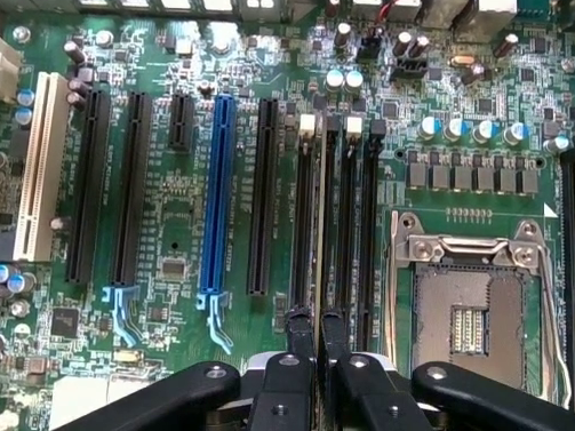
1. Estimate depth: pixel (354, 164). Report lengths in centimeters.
It's about 20.5 cm away.
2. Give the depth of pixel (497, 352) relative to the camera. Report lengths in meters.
Roughly 0.200 m from the viewpoint.
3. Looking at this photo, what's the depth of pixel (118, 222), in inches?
I'd estimate 7.8 in.
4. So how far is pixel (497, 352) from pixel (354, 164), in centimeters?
That's roughly 10.4 cm.
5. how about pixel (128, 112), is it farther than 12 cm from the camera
Yes.
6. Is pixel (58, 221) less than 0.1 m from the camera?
No.
